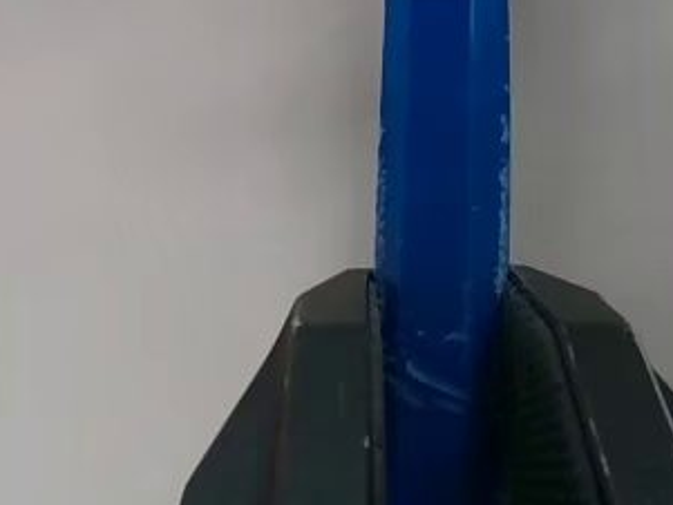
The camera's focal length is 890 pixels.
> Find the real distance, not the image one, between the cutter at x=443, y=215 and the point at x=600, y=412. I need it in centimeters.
3 centimeters
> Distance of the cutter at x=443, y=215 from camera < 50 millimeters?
No
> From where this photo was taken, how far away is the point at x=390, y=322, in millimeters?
91 millimeters
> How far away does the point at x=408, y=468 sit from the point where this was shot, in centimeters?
9 centimeters
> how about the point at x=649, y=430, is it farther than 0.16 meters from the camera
No
